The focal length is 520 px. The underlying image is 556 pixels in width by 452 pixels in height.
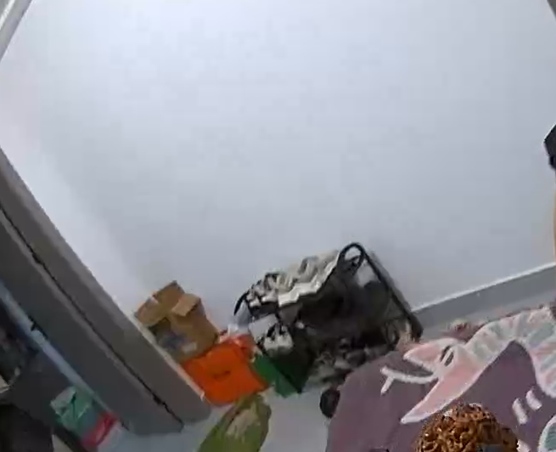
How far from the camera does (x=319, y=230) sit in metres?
2.128

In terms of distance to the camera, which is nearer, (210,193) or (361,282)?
(361,282)

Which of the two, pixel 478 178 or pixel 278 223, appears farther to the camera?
pixel 278 223

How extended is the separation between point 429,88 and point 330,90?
0.352 meters

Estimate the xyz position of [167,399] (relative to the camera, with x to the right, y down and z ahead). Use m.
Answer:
(-0.686, 0.972, 2.931)

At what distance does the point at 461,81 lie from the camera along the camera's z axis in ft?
5.223

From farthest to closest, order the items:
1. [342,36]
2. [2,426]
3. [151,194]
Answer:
[151,194] > [342,36] > [2,426]

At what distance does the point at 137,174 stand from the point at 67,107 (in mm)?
538

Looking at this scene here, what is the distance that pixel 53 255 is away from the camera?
8.752 feet

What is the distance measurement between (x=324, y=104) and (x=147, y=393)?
1.991m

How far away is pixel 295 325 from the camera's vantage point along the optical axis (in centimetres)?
215.0

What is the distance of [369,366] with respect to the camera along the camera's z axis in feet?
1.998

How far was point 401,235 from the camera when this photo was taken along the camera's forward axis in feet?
6.460

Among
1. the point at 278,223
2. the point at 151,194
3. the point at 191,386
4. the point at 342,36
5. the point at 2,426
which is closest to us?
the point at 2,426

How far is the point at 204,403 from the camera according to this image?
289.5cm

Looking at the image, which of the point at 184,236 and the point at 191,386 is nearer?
the point at 184,236

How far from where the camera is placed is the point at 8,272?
9.439ft

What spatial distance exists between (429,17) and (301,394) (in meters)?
1.689

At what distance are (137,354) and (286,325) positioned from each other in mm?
1078

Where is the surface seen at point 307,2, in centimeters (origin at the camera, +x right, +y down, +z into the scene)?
(5.7, -77.3, 170.9)

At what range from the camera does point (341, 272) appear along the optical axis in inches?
77.56

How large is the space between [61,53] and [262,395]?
1.992 metres

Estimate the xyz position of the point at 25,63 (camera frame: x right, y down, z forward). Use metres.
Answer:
(-1.362, -0.884, 2.436)
